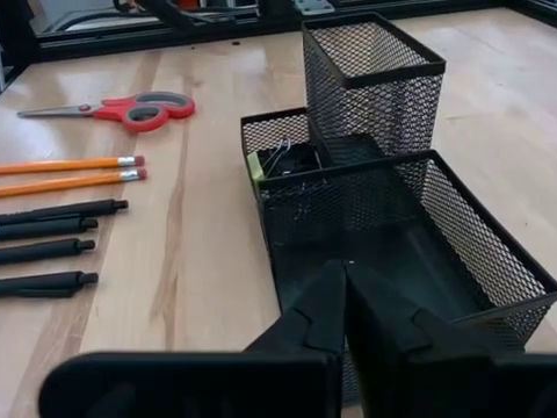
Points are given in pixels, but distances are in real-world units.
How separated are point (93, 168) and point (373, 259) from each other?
245 mm

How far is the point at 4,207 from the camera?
29.6 cm

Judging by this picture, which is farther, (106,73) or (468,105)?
(106,73)

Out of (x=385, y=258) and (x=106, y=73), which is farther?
(x=106, y=73)

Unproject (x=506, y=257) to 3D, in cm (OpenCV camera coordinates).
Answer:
(10.9, 2.3, 17.0)

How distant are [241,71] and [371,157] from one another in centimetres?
27.9

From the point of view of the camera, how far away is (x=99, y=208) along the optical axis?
0.272m

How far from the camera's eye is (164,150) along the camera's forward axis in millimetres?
335

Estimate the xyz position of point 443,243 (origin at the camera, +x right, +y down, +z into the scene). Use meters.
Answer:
(0.100, 0.021, 0.218)

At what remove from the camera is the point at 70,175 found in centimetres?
32.0

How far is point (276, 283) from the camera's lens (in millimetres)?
212

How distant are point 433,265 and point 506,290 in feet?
0.139

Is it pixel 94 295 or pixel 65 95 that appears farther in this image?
pixel 65 95

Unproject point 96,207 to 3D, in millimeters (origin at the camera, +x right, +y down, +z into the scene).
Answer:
(-128, -1, 273)

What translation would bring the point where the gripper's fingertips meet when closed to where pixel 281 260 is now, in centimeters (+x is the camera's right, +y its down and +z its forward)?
(-1.6, 1.2, 11.6)

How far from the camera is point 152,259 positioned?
9.39 inches

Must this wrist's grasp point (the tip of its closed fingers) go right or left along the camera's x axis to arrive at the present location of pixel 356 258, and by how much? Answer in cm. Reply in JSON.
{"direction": "right", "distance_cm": 2.8}

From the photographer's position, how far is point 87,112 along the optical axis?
39.8cm

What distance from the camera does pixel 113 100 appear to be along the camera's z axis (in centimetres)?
39.8

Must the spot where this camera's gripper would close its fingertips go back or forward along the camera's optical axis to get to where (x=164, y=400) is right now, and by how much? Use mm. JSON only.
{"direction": "back", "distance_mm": 73}

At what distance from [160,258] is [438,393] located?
216 millimetres

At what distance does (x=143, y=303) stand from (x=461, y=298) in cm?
17.4

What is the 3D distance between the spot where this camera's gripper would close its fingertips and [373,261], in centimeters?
11.6

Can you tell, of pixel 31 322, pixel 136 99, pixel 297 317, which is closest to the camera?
pixel 297 317

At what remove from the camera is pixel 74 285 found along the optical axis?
0.727 ft

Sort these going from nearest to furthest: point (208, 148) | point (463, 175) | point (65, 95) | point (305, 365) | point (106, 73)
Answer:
point (305, 365), point (463, 175), point (208, 148), point (65, 95), point (106, 73)

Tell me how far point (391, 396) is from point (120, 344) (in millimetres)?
173
